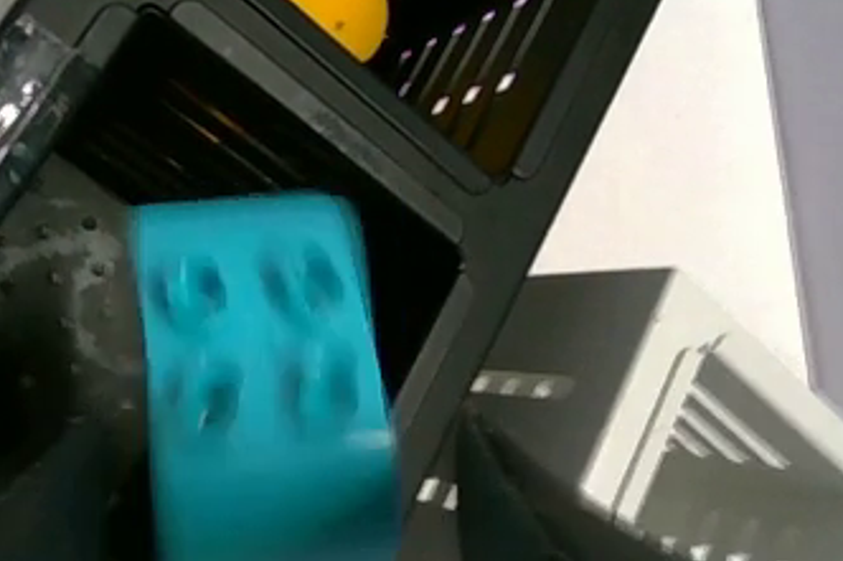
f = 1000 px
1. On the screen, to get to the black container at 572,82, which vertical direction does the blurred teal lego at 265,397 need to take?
up
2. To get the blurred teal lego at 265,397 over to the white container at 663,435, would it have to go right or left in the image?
right
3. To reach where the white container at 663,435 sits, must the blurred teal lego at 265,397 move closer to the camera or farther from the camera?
farther
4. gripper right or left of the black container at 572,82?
left
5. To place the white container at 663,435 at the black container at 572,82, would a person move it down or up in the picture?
up
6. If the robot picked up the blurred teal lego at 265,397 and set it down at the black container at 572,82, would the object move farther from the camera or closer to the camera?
farther
